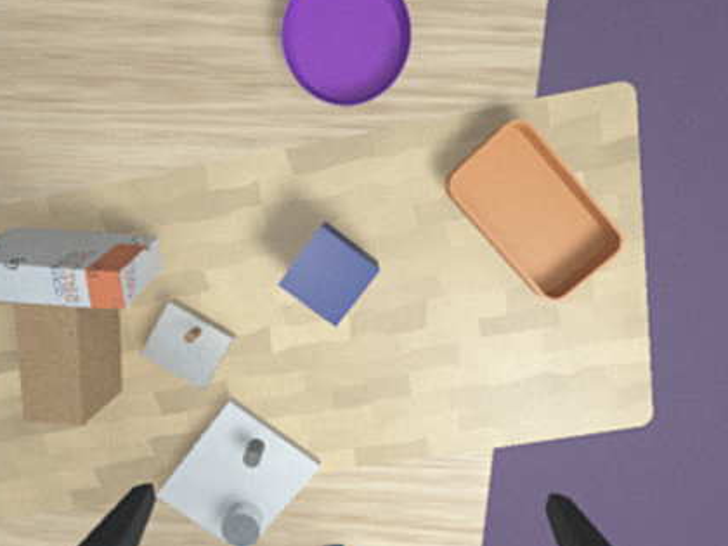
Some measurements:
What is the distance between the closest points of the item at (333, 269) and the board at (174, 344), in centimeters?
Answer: 8
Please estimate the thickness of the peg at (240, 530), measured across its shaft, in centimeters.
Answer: 4
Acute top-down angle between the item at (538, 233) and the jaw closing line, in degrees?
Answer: 46
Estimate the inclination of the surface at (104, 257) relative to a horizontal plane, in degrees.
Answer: 77
